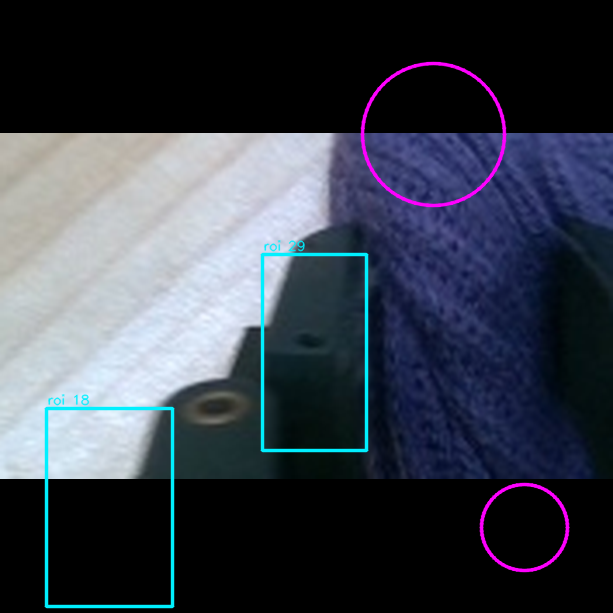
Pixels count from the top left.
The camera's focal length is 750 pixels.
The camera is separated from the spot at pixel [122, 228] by 4.8 inches.
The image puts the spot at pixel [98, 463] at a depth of 4.6 inches.
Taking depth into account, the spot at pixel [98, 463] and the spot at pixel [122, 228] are 1.4 inches apart.
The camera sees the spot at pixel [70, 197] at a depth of 4.8 inches.
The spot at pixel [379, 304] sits 3.7 inches from the camera.
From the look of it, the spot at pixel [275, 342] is 2.9 inches from the camera.
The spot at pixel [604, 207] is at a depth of 3.8 inches.
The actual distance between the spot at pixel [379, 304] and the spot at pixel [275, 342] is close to 0.9 inches.
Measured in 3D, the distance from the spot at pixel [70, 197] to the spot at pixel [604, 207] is 3.2 inches.
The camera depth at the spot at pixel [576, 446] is 3.6 inches.
